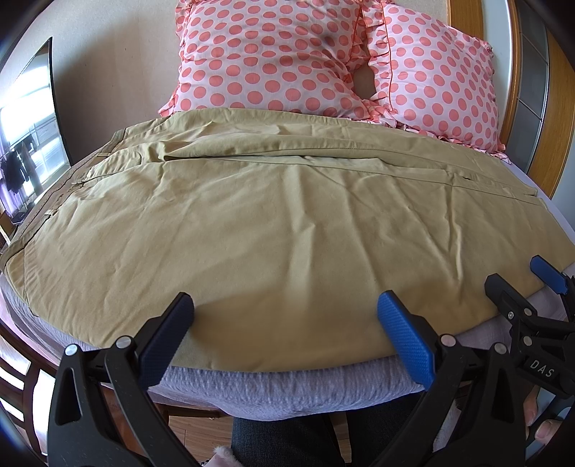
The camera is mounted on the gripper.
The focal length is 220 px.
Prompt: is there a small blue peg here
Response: no

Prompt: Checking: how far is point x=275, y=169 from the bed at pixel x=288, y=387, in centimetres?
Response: 19.9 centimetres

